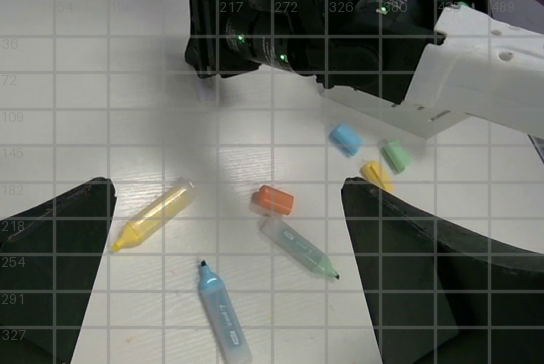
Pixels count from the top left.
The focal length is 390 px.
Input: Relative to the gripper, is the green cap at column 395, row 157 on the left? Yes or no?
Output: No.
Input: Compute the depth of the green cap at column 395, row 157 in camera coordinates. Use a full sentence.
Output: From where the picture was taken, the green cap at column 395, row 157 is about 0.528 metres away.
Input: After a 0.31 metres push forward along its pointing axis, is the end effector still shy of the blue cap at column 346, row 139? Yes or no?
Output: No.
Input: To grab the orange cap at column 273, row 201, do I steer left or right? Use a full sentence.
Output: In the photo, the orange cap at column 273, row 201 is found to the right of the gripper.
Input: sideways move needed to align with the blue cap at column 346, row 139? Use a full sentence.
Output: Lining my fingers up with the blue cap at column 346, row 139 takes a sideways move of 0.143 metres right.
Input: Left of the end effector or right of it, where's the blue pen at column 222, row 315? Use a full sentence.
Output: Measured against the claw, the blue pen at column 222, row 315 lies left.
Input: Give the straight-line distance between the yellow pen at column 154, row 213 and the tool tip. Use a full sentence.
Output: Right now, the yellow pen at column 154, row 213 is 0.250 metres from the gripper tips.
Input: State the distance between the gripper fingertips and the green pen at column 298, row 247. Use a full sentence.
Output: The separation between the fingertips and the green pen at column 298, row 247 measures 0.298 metres.
